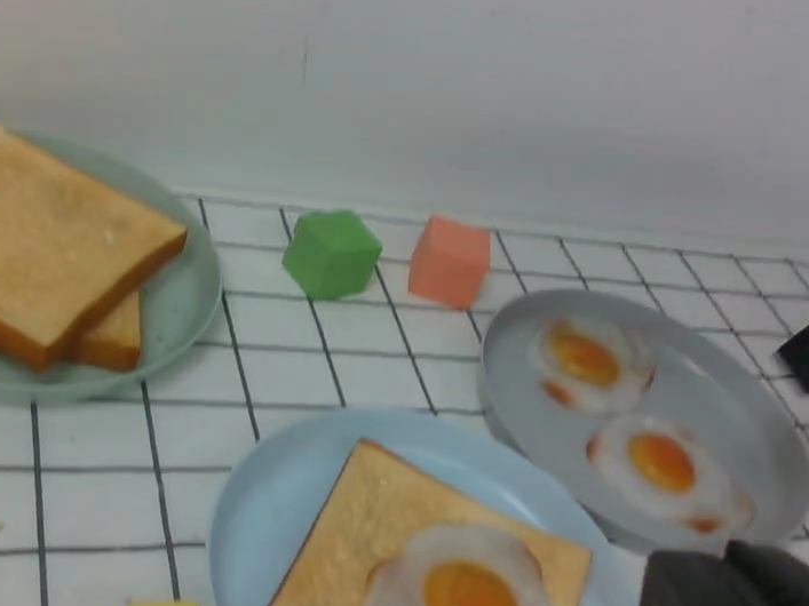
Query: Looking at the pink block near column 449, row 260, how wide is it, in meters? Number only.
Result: 0.043
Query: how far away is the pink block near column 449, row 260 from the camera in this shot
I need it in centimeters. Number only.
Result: 57.9
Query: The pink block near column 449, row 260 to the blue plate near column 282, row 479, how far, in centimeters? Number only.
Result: 18.6
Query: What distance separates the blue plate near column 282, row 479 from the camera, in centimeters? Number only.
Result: 45.8
